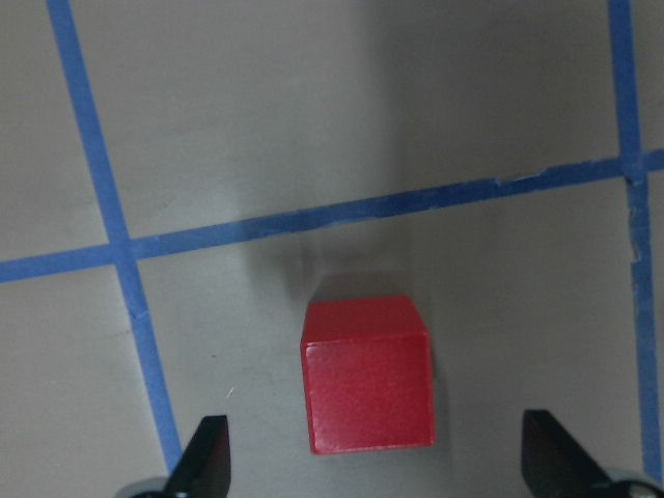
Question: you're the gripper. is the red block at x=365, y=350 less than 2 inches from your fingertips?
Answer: Yes.

